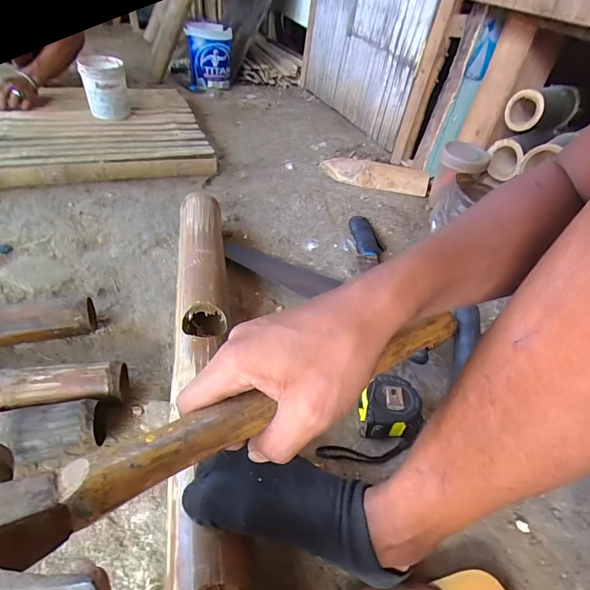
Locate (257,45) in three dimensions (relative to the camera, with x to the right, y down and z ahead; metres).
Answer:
(-0.187, -1.237, 1.816)

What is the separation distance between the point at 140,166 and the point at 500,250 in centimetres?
87.4

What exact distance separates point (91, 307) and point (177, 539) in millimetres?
367

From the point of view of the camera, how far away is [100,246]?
2.310 feet

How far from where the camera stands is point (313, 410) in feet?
0.604

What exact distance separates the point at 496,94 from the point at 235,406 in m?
0.988

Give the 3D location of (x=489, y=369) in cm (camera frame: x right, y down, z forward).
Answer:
(11.3, 4.3, 21.4)

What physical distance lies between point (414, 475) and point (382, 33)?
128.6 cm

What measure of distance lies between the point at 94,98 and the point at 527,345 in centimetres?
117.9

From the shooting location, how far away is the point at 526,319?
0.628 feet

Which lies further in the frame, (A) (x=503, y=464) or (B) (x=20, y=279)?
(B) (x=20, y=279)

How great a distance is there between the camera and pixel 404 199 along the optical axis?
95.4 centimetres

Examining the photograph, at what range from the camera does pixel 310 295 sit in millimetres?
634

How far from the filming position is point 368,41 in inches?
46.42

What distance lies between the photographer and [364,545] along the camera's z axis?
0.301 metres

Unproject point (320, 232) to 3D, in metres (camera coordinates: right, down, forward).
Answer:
(0.056, -0.138, 0.815)

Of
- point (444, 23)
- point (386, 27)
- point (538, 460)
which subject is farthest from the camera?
point (386, 27)

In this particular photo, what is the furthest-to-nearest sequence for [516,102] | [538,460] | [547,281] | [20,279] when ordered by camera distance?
1. [516,102]
2. [20,279]
3. [538,460]
4. [547,281]

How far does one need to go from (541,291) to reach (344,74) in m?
1.407

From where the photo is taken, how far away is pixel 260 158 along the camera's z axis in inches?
41.08

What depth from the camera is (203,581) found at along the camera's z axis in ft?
0.936

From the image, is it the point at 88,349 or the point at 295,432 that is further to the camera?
the point at 88,349
